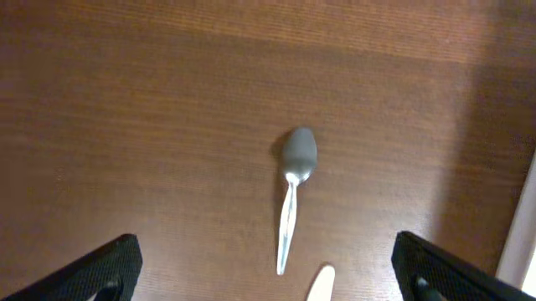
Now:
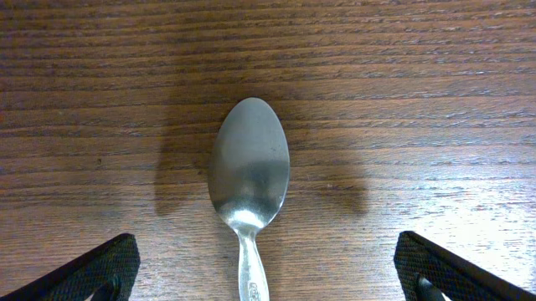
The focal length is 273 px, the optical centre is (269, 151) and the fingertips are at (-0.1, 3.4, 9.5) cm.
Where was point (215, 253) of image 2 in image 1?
[269, 197]
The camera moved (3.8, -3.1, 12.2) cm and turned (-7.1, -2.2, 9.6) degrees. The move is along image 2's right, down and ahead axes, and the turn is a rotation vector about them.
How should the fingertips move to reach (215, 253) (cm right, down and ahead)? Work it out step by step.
In image 1: (269, 197)
Lens distortion: small
Corrected for the turn = (269, 197) rotated by (7.1, 2.2, -9.6) degrees = (284, 161)
Disparity in y = 161 - 253 = -92 px
Pixels from centre = 161 - 151 = 10 px
Depth = (focal length * move down - pixels from centre * move ahead) / disparity = (273 * (-3.1) - 10 * 12.2) / (-92) = (-846.3 - 122) / (-92) = -968.3 / (-92) = 10.5 cm
Right of the camera = (x - centre x) * depth / focal length = (215 - 269) * 10.5 / 273 = -2.1 cm
Down from the camera = (y - centre y) * depth / focal length = (253 - 151) * 10.5 / 273 = 3.9 cm
From the fingertips = (right, down, depth) - fingertips = (-2.1, 3.9, 10.5) - (-0.1, 3.4, 9.5) = (-2.0, 0.5, 1.0) cm
Between the fingers? maybe
